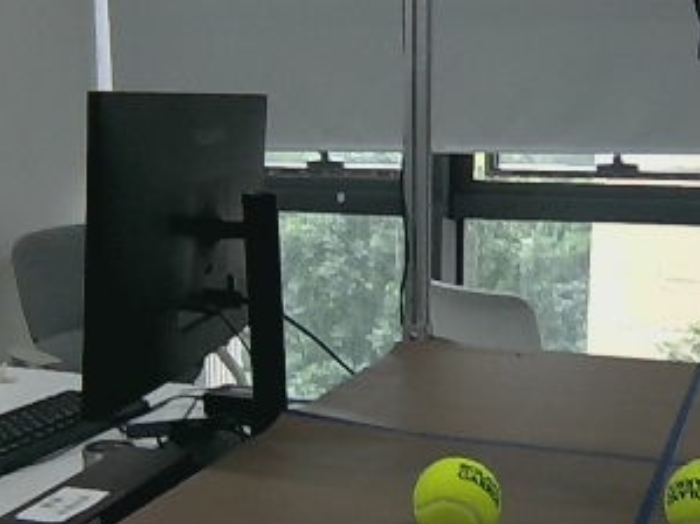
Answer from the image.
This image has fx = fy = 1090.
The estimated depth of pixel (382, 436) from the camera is 109.0 centimeters.
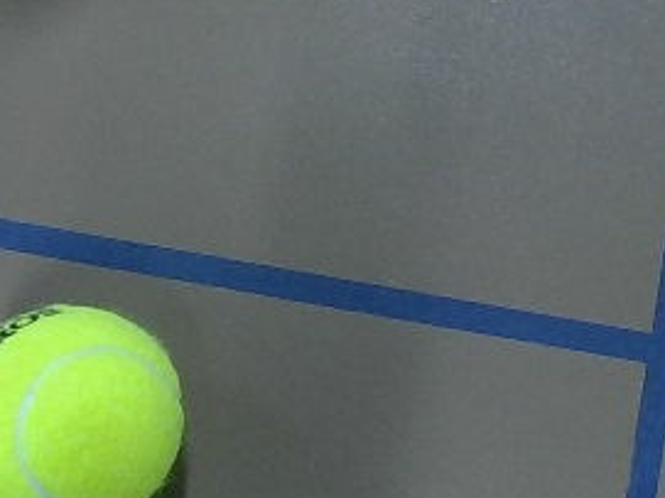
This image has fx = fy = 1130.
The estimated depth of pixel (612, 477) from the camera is 36.6 centimeters.
